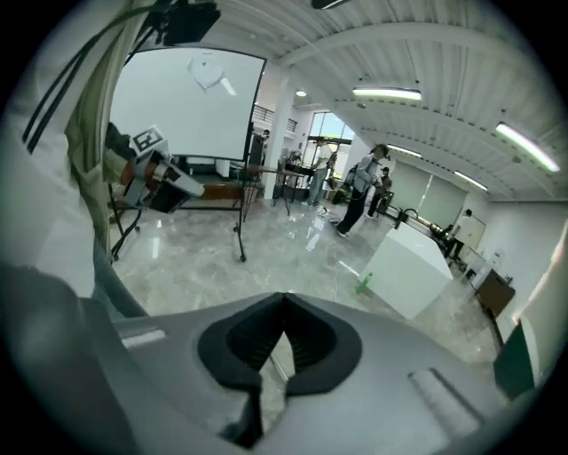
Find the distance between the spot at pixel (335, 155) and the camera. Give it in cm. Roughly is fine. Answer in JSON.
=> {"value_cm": 273}
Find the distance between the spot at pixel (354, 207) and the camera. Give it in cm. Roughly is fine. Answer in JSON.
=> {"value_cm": 195}
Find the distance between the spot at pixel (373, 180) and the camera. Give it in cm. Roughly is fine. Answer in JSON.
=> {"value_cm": 168}
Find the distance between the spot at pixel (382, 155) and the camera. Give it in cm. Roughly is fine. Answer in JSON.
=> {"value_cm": 161}
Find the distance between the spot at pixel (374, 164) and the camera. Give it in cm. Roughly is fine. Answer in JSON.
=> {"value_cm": 165}
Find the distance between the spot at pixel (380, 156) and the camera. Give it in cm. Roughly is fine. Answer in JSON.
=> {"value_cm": 162}
